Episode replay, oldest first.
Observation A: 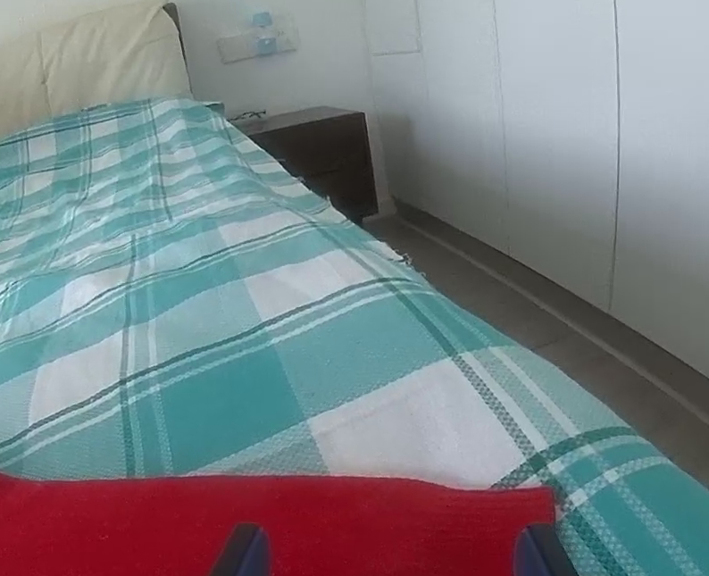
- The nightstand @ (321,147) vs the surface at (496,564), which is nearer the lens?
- the surface at (496,564)
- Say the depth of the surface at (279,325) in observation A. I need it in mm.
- approx. 340 millimeters
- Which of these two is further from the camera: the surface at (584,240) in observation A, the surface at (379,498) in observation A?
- the surface at (584,240) in observation A
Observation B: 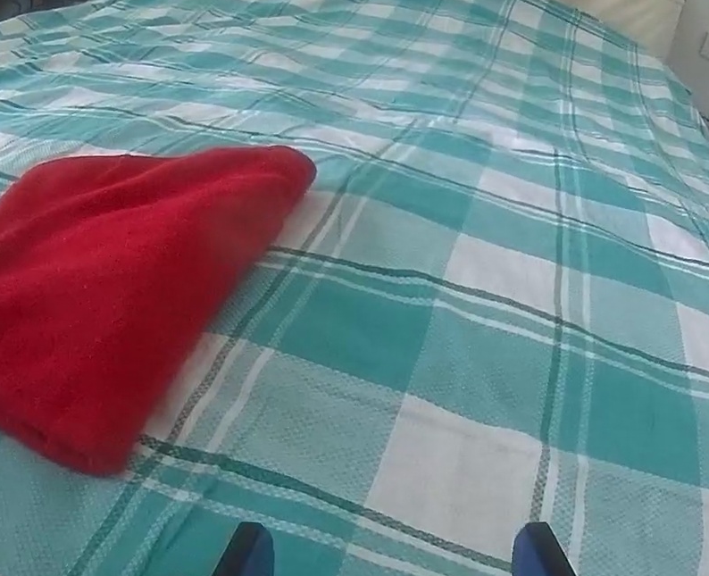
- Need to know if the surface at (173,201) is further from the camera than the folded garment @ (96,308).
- yes
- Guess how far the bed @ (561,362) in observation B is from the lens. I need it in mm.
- approx. 312 millimeters
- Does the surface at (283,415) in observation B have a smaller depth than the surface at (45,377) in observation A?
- yes
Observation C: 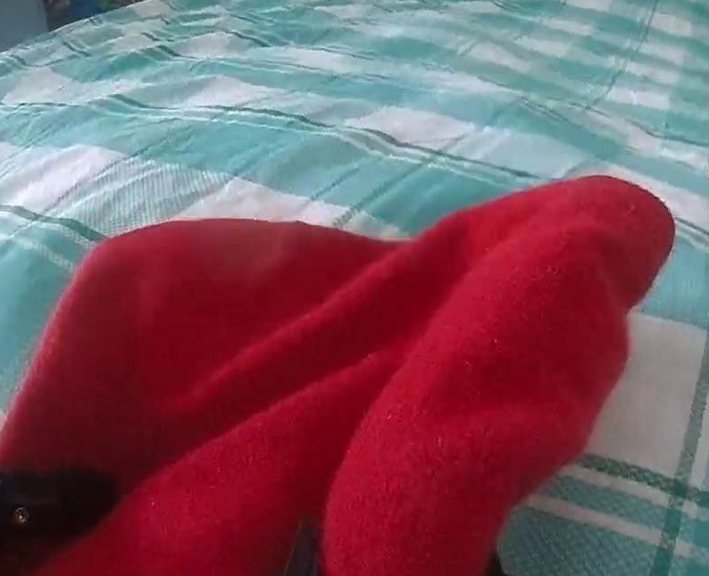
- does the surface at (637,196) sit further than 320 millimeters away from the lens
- no
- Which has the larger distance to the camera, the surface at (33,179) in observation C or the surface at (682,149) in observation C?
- the surface at (682,149) in observation C
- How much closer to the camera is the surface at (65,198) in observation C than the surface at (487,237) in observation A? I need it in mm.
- 1227 millimeters
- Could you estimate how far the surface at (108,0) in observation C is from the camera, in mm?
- approx. 1632 millimeters
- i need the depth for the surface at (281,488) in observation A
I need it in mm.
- approx. 226 millimeters
